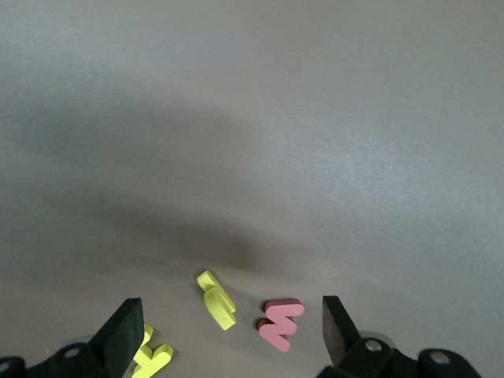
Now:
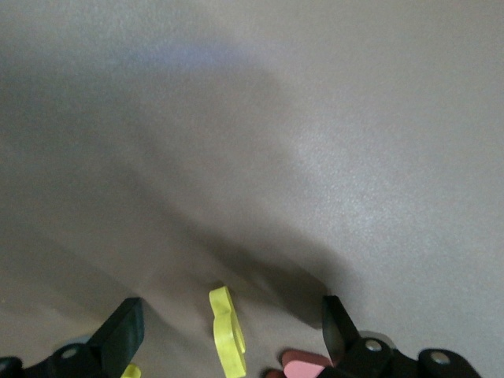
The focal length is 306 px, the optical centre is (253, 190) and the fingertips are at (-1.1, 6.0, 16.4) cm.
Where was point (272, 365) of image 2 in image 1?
[259, 315]
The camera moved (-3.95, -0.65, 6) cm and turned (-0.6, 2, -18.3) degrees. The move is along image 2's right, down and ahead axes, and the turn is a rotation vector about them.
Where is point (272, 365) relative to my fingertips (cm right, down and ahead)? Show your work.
Same point in image 1: (259, 315)
Lens distortion: small
With the camera's turn undone = (259, 315) rotated by (0.6, -2, 18.3) degrees = (210, 305)
Disparity in x = 210 - 272 = -62 px
Pixels from centre = 210 - 253 = -43 px
Depth = (focal length · move right - pixels from centre · move ahead) / disparity = (306 · (-3.95) - (-43) · 6) / (-62) = (-1208.7 - (-258)) / (-62) = -950.7 / (-62) = 15.3 cm
Right of the camera = (x - centre x) · depth / focal length = (272 - 253) · 15.3 / 306 = 0.9 cm
Down from the camera = (y - centre y) · depth / focal length = (365 - 190) · 15.3 / 306 = 8.8 cm
From the fingertips = (right, down, depth) - fingertips = (0.9, 8.8, 15.3) - (-1.1, 6.0, 16.4) = (2.0, 2.8, -1.1) cm
Would closing now pinch that exact spot? no
